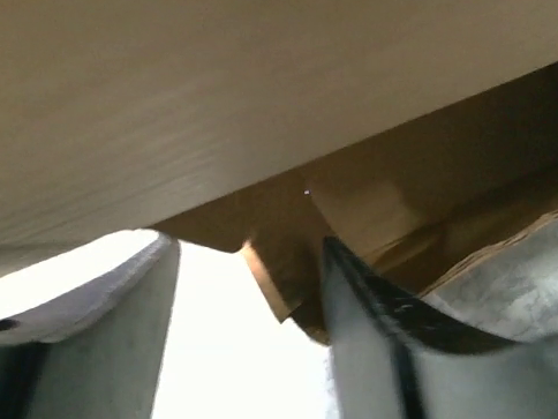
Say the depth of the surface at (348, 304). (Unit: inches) The surface at (348, 304) sits about 3.8 in away.
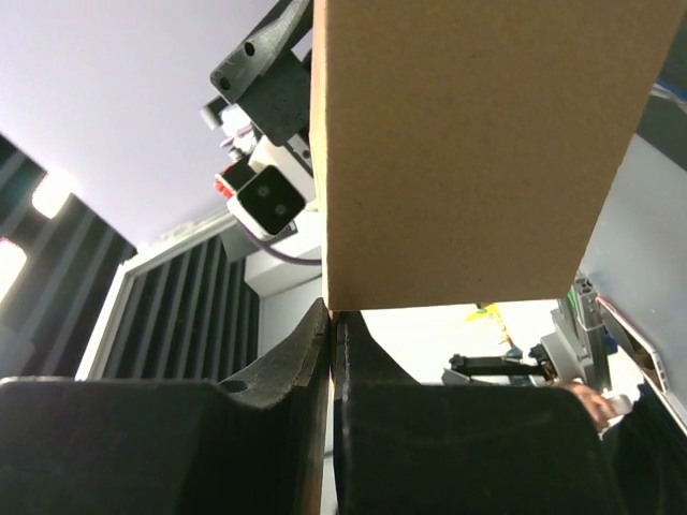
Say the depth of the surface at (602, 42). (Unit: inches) The surface at (602, 42) sits about 3.1 in away.
